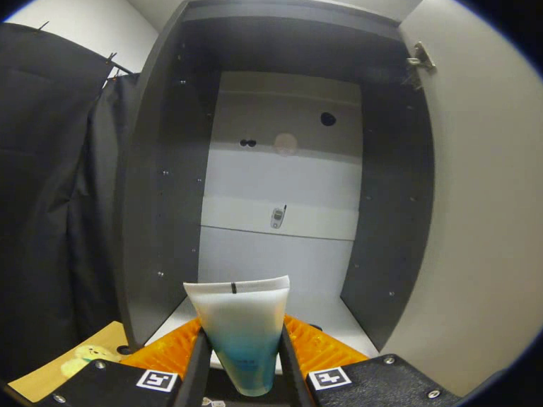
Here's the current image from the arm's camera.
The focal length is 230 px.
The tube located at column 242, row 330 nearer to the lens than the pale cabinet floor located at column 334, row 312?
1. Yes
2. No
1. Yes
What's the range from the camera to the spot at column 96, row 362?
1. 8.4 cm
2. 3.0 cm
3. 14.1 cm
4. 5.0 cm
4. 5.0 cm
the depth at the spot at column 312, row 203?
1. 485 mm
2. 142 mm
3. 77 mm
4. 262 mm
1. 485 mm
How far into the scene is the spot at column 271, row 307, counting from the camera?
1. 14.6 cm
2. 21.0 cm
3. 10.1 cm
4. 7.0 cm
3. 10.1 cm
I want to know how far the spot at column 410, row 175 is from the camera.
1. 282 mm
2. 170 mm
1. 282 mm
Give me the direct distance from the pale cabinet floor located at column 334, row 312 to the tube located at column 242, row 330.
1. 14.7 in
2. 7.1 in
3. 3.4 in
1. 14.7 in
